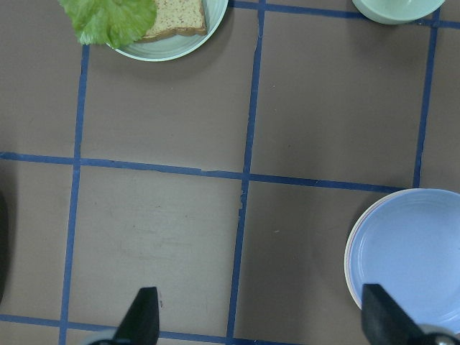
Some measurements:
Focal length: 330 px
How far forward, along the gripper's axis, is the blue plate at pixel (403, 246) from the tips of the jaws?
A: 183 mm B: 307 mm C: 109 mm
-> B
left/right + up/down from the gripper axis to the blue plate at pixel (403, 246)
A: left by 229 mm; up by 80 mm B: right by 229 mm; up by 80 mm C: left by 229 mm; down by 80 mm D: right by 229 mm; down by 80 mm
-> D
